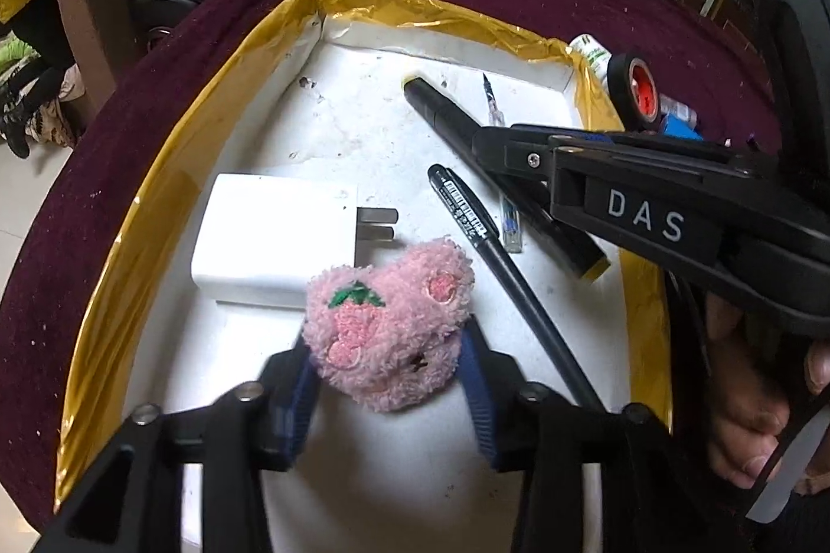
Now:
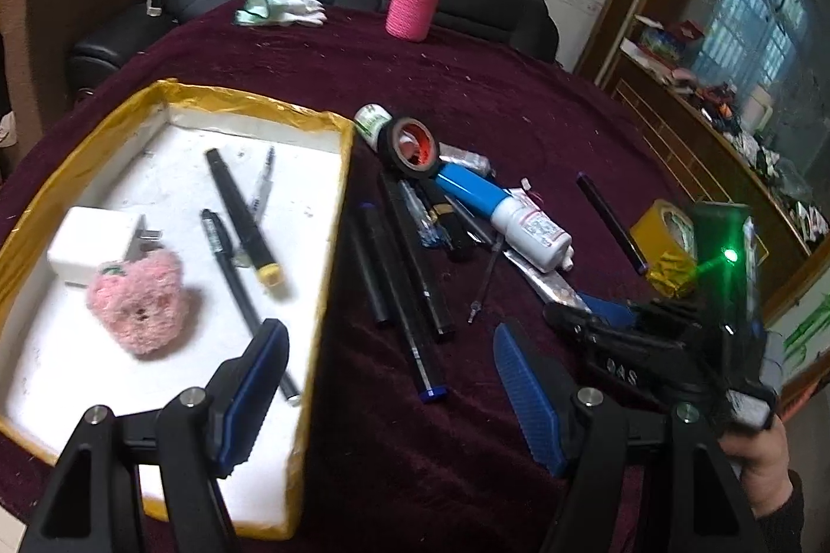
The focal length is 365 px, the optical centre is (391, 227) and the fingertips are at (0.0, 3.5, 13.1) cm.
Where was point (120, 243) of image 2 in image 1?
[339, 240]
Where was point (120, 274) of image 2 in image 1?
[373, 303]
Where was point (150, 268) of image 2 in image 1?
[427, 283]
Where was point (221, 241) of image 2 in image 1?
[477, 216]
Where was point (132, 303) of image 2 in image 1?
[409, 355]
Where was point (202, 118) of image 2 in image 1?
[379, 34]
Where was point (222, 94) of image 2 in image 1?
[410, 3]
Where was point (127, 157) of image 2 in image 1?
[279, 88]
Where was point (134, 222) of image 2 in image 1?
[352, 198]
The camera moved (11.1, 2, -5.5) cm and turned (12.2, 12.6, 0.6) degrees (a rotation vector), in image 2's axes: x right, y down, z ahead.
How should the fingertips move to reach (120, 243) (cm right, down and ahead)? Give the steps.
Same point in image 1: (339, 240)
Lens distortion: too large to triangulate
Estimated depth ≈ 16.5 cm
Right of the camera ≈ -15.4 cm
Down from the camera ≈ 0.9 cm
Offset = (right, down, depth) - fingertips = (-15.4, 0.9, 16.5) - (0.0, 3.5, 13.1) = (-15.4, -2.6, 3.4) cm
Between the fingers? no
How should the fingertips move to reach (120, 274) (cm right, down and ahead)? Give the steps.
Same point in image 1: (373, 303)
Lens distortion: too large to triangulate
Estimated depth ≈ 14.6 cm
Right of the camera ≈ -13.8 cm
Down from the camera ≈ 2.4 cm
Offset = (right, down, depth) - fingertips = (-13.8, 2.4, 14.6) - (0.0, 3.5, 13.1) = (-13.8, -1.1, 1.5) cm
Between the fingers? no
